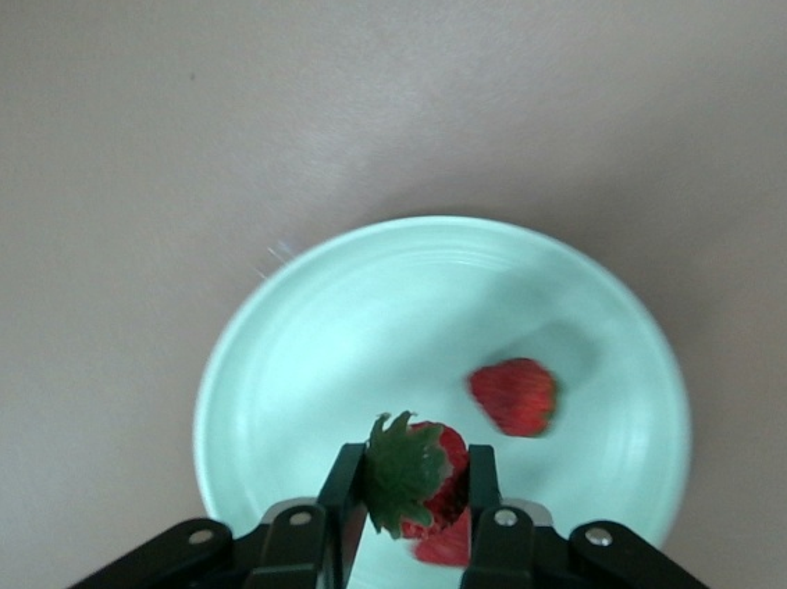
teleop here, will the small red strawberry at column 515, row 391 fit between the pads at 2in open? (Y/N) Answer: Y
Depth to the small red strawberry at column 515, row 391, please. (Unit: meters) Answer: 0.210m
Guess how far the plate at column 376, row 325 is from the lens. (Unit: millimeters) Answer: 223mm
